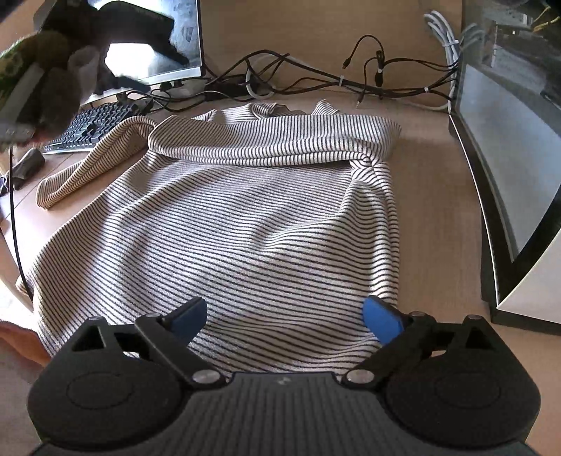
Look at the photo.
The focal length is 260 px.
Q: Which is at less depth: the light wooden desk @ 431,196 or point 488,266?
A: Point 488,266
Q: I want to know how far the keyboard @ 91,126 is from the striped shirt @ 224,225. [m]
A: 0.474 m
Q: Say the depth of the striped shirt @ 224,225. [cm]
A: 20.7 cm
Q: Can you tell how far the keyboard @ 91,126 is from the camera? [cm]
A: 41.4 cm
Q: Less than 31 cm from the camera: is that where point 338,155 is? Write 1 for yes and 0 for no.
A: 1
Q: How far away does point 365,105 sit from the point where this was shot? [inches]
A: 15.5 in
